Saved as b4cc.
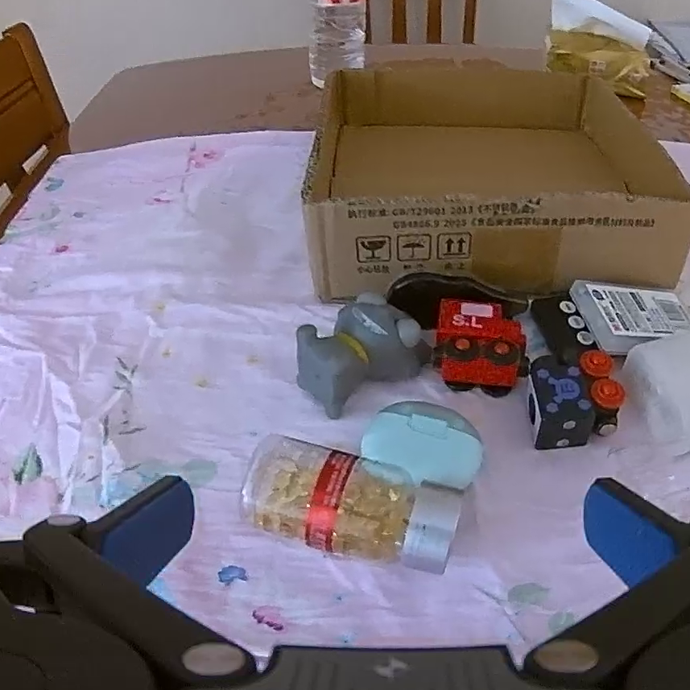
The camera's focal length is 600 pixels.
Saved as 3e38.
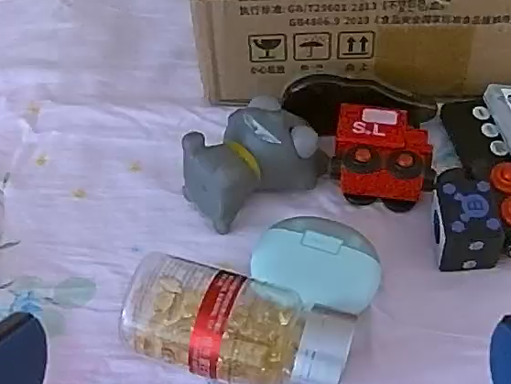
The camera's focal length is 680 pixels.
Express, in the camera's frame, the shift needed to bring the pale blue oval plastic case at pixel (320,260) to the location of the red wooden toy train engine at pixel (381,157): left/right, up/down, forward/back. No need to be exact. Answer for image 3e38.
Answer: right by 3 centimetres, up by 5 centimetres and forward by 3 centimetres
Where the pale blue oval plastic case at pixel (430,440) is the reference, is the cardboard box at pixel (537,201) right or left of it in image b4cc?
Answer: right
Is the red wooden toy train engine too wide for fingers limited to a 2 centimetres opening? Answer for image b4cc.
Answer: yes
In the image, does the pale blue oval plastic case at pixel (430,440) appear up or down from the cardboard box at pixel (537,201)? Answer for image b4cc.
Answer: down
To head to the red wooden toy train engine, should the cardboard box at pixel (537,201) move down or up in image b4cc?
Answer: down
